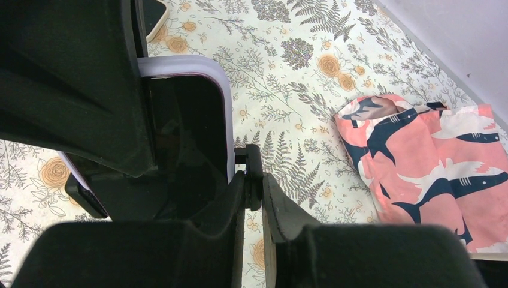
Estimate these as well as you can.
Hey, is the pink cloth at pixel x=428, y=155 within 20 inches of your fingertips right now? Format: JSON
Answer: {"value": true}
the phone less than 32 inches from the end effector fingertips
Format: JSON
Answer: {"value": true}
